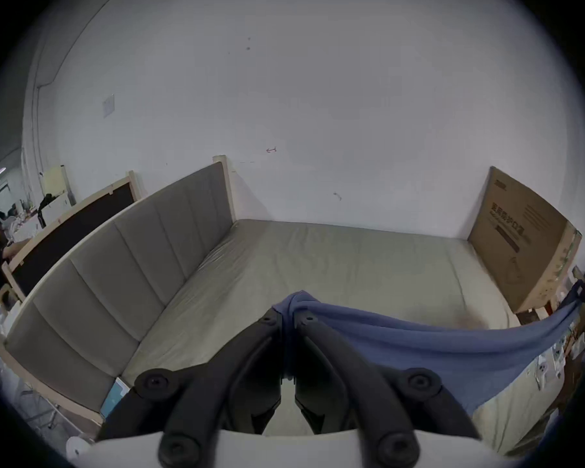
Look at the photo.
how far apart the spot at (312, 210) and the grey padded headboard at pixel (127, 270)
Report lengths in mm. Tell me briefly.
Answer: Straight line: 856mm.
Depth to the grey padded headboard at pixel (127, 270), please. Report lengths in mm. Tell me briefly.
Answer: About 375mm.
closer to camera: the spot at (301, 152) or the spot at (123, 230)? Tell me briefly.
Answer: The spot at (123, 230) is closer to the camera.
